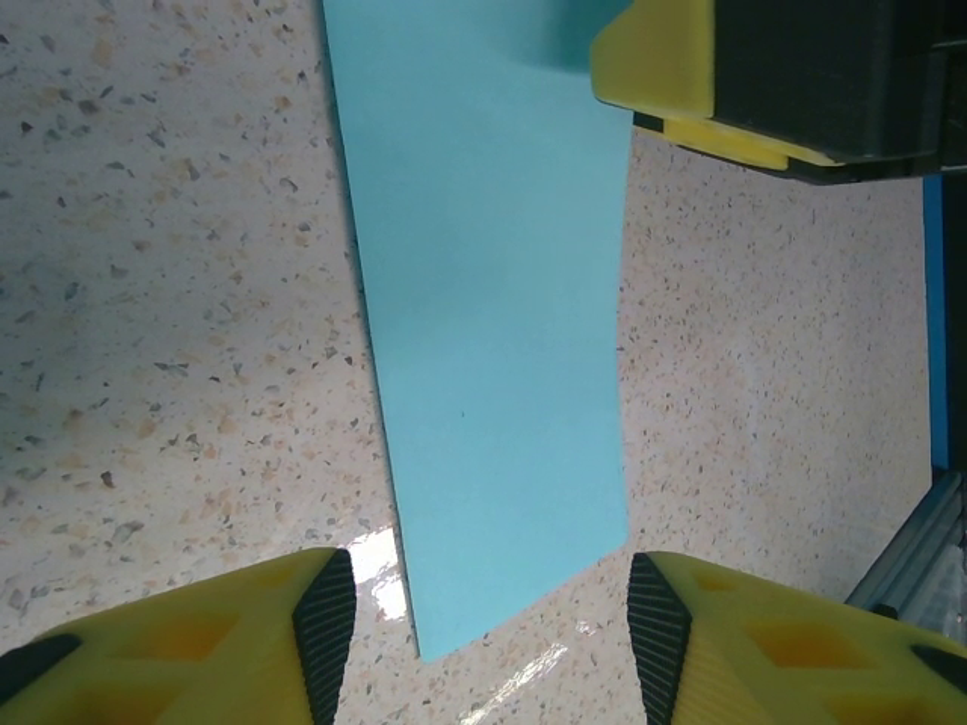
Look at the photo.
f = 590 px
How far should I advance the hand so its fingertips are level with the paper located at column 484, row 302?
Looks like 10.3 cm.
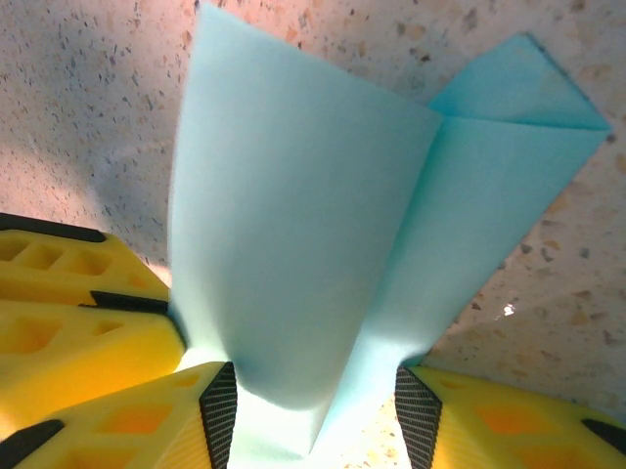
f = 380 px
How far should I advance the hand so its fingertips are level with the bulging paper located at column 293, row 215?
Looks like 0.9 cm.
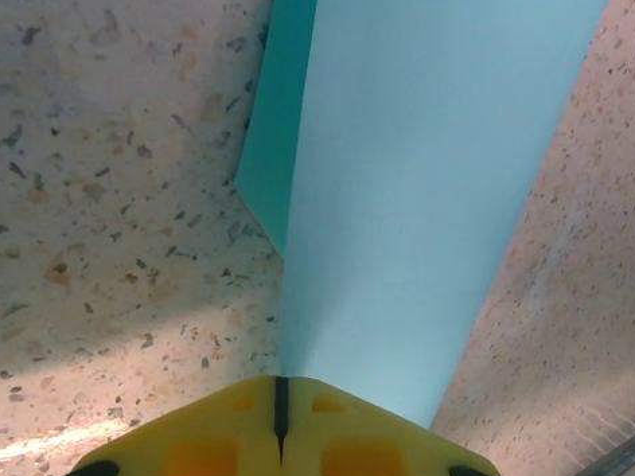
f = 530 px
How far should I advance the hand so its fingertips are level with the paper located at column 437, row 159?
Looks like 4.5 cm.
